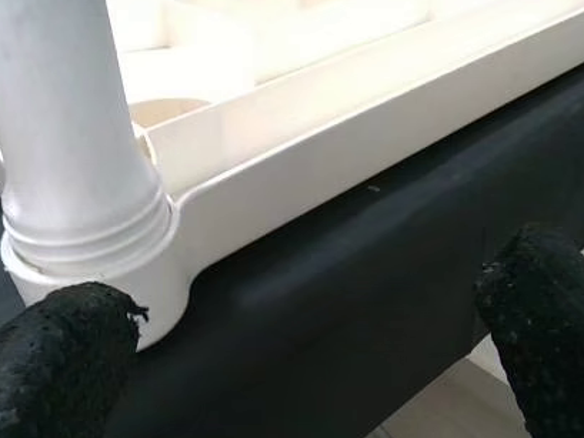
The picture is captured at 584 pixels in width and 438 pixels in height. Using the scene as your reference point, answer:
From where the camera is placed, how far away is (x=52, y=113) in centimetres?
14.2

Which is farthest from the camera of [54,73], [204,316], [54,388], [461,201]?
[461,201]

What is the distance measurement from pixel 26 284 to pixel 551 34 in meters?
0.28

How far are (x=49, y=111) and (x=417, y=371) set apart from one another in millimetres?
203

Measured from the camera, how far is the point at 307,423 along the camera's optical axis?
229mm

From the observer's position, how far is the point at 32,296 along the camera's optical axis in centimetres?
16.4

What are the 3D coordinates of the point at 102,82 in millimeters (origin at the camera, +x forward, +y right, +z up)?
(147, -49, 35)

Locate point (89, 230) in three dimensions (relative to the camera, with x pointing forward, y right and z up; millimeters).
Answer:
(156, -56, -3)

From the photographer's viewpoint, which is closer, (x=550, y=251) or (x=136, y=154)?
(x=550, y=251)

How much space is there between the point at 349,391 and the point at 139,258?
0.386ft

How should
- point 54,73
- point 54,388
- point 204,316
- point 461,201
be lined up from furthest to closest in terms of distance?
point 461,201 > point 204,316 > point 54,73 > point 54,388

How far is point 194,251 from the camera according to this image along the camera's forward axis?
0.645ft

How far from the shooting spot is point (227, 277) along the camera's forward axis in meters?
0.21

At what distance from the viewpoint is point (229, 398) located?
19.2 cm

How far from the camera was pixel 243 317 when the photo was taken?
19.8cm

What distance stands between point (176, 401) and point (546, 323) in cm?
12.8

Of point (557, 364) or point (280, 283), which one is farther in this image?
point (280, 283)

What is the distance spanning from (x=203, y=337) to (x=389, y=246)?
0.273ft

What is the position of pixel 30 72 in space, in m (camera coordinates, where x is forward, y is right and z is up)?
(0.136, -0.062, 0.035)

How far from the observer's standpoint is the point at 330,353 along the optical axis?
8.75 inches

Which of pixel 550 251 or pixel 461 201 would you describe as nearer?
pixel 550 251

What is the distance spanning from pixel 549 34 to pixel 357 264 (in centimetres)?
17.6

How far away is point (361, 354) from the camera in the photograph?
237 millimetres
